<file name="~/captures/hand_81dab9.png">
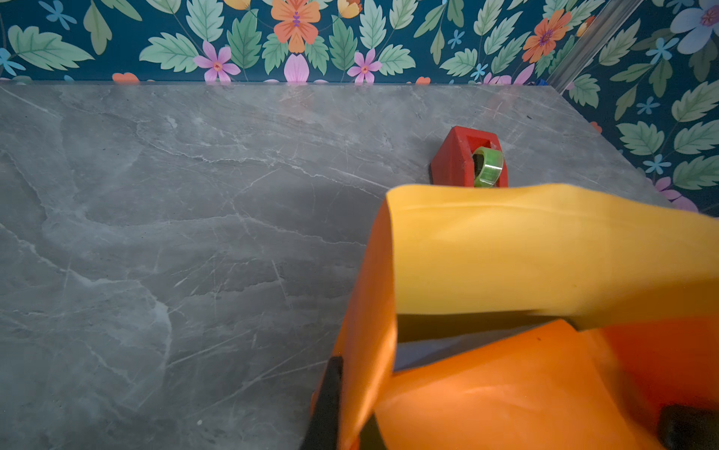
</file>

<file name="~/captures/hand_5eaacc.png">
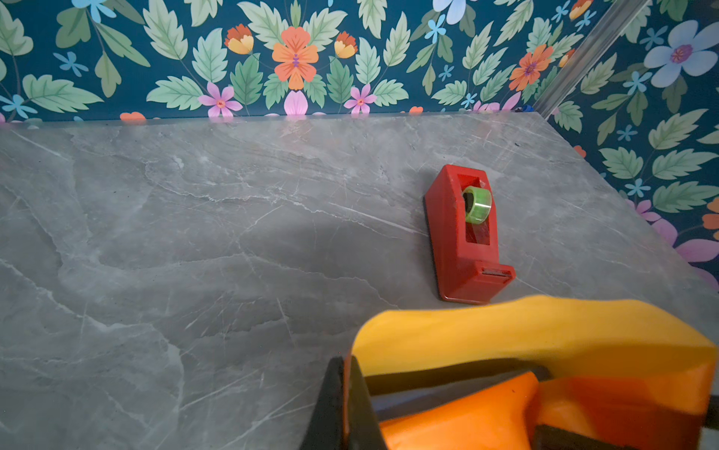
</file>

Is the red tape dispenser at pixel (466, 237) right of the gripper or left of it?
right
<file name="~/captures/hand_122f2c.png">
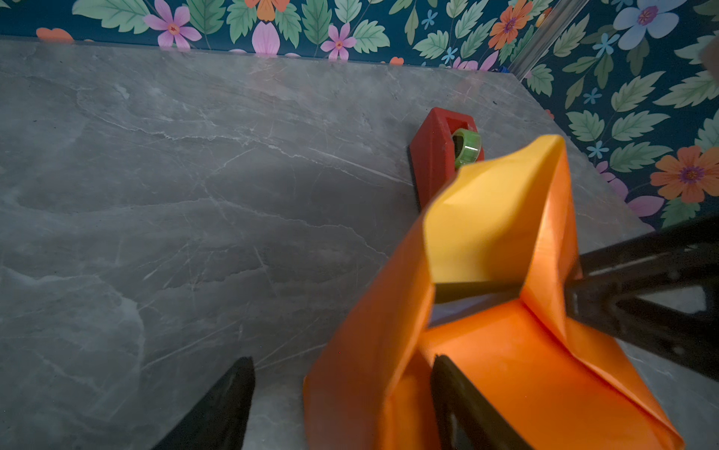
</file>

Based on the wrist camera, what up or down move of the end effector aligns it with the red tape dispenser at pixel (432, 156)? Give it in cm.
2.2 cm up
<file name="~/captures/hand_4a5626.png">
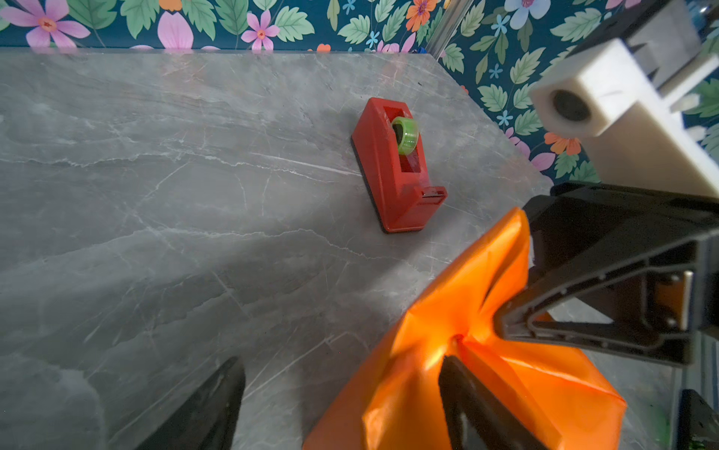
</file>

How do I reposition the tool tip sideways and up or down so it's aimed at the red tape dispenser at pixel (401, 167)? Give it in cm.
6.5 cm to the right; 1.0 cm up
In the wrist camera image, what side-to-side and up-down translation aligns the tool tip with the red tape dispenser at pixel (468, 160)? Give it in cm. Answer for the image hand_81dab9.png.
13.5 cm to the right; 2.3 cm up
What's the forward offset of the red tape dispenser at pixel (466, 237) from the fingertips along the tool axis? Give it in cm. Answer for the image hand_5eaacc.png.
roughly 18.9 cm
